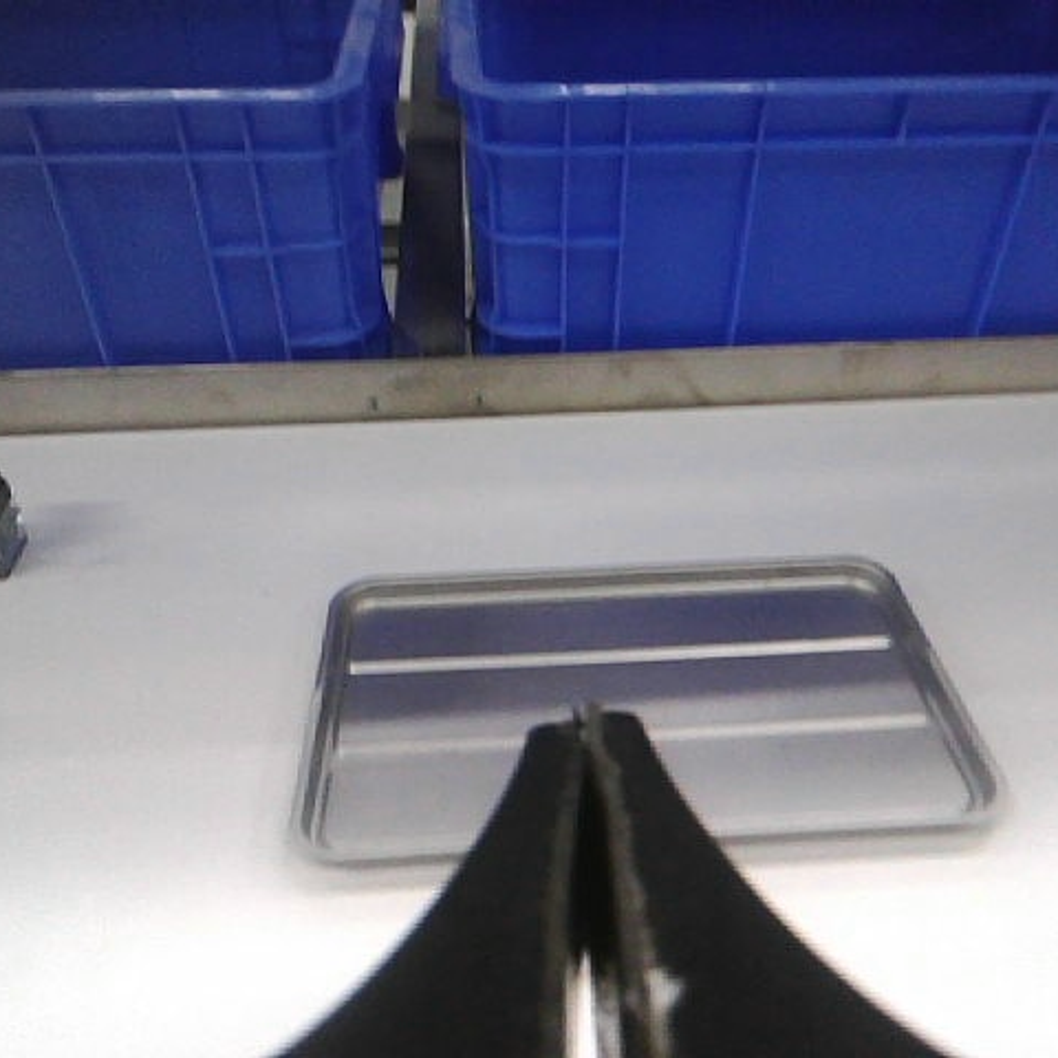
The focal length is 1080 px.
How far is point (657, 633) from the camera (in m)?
0.442
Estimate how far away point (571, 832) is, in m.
0.089
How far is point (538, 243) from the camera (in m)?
0.550
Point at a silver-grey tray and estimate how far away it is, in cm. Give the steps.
Position in the image: (785, 684)
Edges: (312, 725), (948, 686)
Size in the image = √((948 − 312)² + (725 − 686)²) = 637 px
Real size ≈ 23.6 cm
Distance = focal length × real size / size in the image = 1080 × 23.6 / 637 = 40.0 cm
